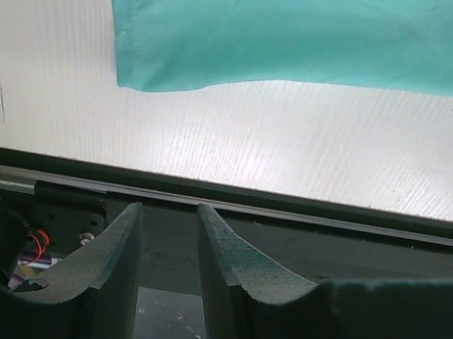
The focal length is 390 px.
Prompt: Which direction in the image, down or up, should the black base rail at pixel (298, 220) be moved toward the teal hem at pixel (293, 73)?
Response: Up

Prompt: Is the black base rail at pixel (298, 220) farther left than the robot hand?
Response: No

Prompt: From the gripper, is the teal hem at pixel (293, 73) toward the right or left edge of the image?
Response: Right

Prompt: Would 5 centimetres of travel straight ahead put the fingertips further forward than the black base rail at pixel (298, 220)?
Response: No

